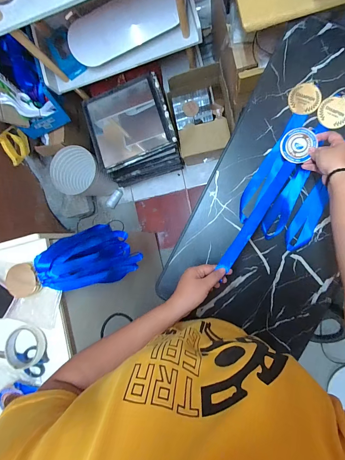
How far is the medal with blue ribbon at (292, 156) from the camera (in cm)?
54.3
